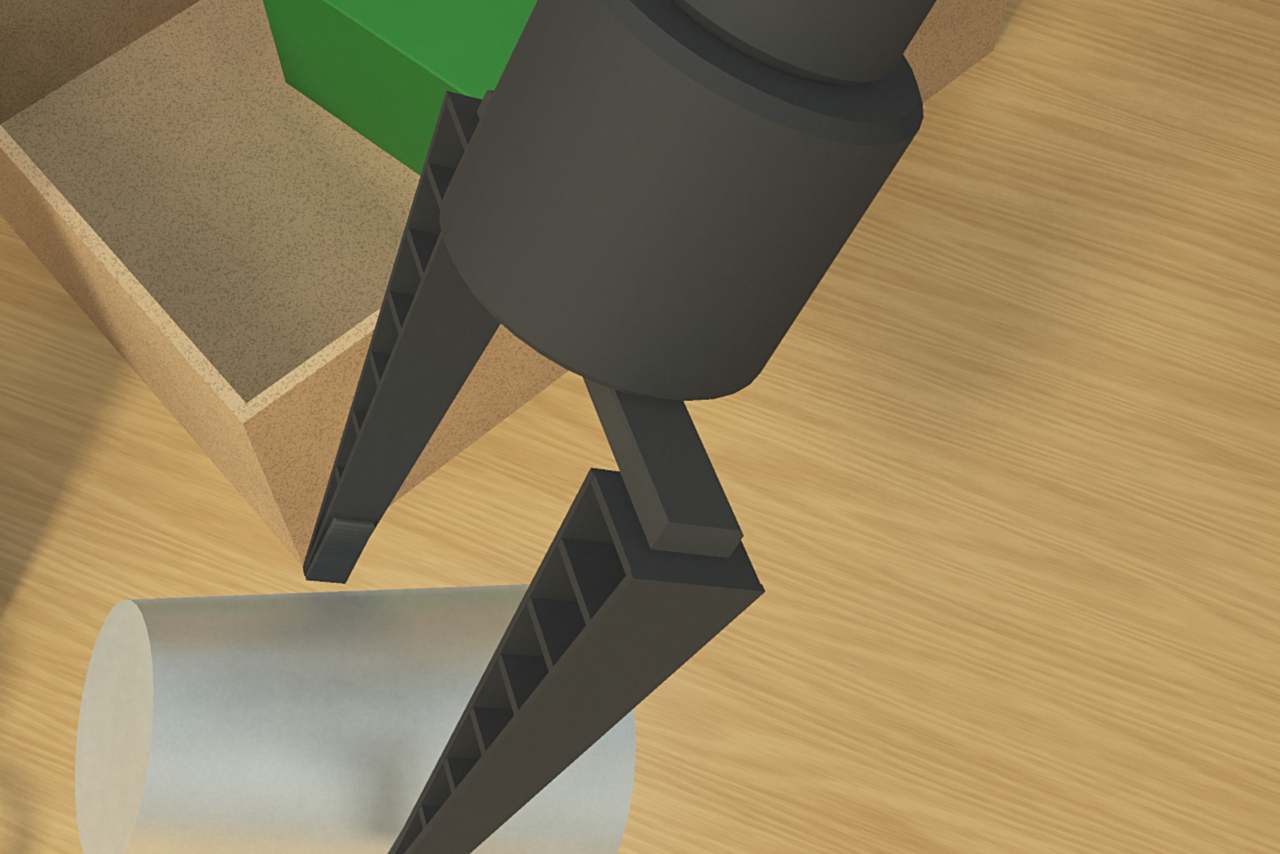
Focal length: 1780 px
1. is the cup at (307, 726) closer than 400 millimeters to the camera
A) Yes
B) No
A
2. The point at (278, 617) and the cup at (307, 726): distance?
25 millimeters
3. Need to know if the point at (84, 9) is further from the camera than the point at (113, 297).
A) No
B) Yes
B
